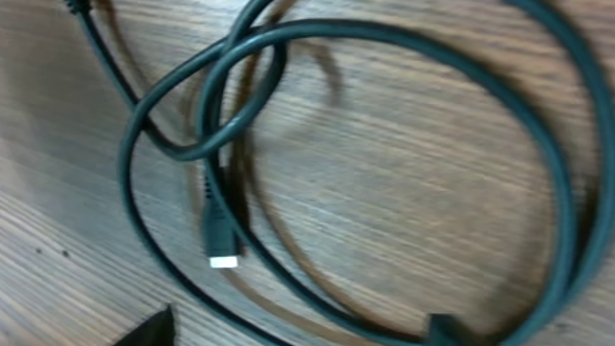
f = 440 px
<question>Estimate the camera's range to the spot at (606,46). I need it in cm. Return JSON.</question>
<answer>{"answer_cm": 11.2}</answer>
<question>Estimate the camera's range to the spot at (225,260). I need it in cm. Return JSON.</question>
<answer>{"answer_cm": 18.7}</answer>
<question>Estimate the camera's range to the spot at (366,60). I need it in cm. Return JSON.</question>
<answer>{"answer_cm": 14.2}</answer>
<question>Estimate the camera's range to the spot at (396,37). I need it in cm. Return JSON.</question>
<answer>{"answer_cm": 13.2}</answer>
